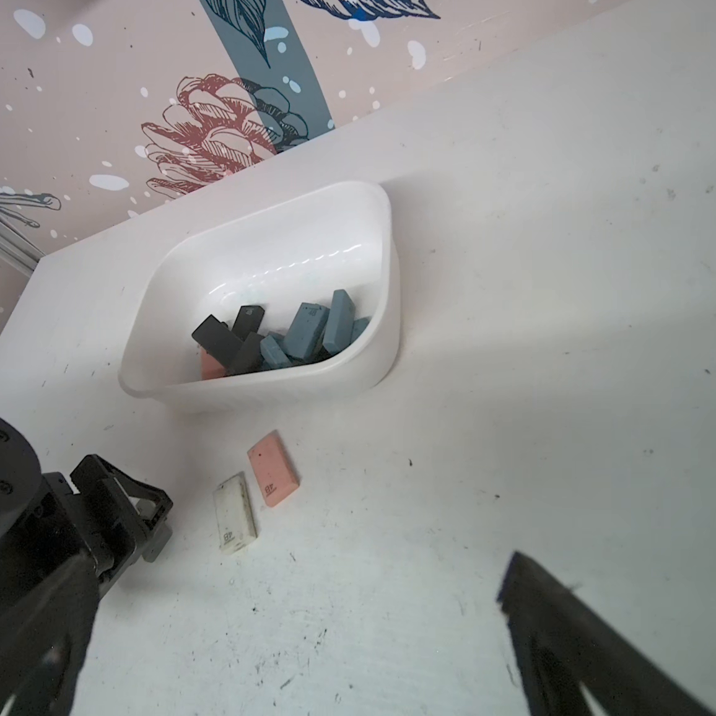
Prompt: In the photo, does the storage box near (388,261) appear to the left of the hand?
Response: no

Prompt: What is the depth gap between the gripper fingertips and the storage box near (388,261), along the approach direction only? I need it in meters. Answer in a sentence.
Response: Moving straight along its axis, the tool tip reaches the level of the storage box near (388,261) after 0.202 meters.

